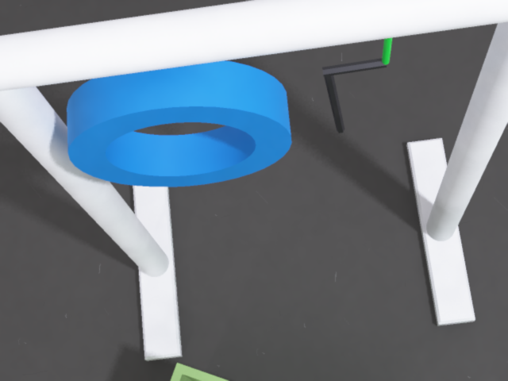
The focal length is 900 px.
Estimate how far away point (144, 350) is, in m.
0.750
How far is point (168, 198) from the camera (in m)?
0.795
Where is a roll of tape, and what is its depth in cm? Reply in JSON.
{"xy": [176, 102], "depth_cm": 40.4}
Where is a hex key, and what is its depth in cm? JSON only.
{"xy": [332, 85], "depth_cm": 45.4}
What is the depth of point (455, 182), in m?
0.611
